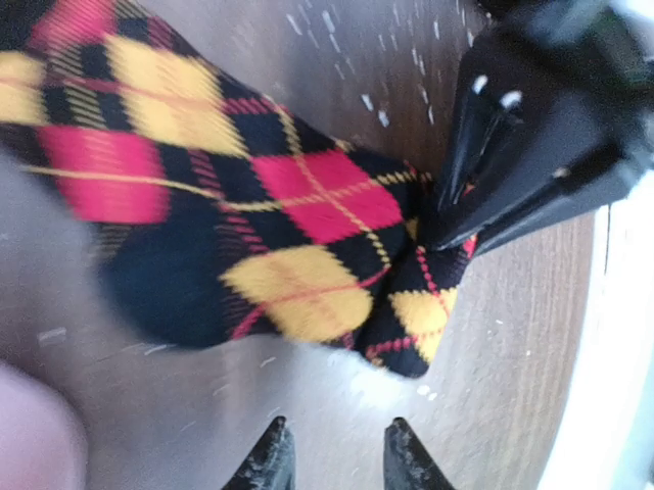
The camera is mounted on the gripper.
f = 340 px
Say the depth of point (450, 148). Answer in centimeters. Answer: 12.0 cm
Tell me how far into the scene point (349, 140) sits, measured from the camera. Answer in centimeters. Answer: 13.0 cm
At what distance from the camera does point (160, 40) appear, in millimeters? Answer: 100 mm
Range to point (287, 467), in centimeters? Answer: 8.7 cm
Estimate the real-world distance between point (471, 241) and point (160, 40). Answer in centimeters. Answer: 13.8 cm
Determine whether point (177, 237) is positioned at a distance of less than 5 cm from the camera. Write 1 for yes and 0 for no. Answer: 0
